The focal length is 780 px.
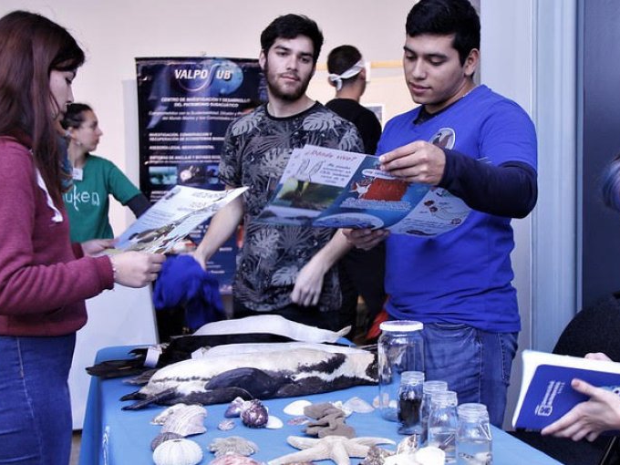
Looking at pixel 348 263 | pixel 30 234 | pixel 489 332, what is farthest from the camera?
pixel 348 263

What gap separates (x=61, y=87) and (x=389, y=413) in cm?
97

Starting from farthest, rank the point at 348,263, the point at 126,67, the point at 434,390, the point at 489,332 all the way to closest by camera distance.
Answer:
1. the point at 126,67
2. the point at 348,263
3. the point at 489,332
4. the point at 434,390

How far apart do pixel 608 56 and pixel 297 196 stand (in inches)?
58.8

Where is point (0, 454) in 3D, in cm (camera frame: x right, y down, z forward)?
(-62, 44, 158)

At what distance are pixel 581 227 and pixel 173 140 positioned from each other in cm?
341

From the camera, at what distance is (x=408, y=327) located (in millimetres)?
1505

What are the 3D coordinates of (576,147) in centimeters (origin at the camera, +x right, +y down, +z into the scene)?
(94, -30, 275)

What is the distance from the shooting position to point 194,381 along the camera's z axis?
1.71 m

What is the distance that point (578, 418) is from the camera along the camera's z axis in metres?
1.29

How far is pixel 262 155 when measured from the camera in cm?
245

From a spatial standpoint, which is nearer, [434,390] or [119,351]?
[434,390]

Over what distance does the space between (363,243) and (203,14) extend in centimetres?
429

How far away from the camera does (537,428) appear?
1.31 metres

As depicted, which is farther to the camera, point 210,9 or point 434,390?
point 210,9

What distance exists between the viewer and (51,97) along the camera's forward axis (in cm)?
166

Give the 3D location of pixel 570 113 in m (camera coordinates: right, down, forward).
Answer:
(0.91, -0.42, 2.72)

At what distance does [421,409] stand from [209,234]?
134 cm

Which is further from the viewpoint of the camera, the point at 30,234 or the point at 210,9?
the point at 210,9

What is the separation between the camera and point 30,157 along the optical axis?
5.14 ft

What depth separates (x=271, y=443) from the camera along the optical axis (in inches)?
56.6

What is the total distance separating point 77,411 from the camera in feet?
12.9

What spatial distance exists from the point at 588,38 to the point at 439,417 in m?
1.87
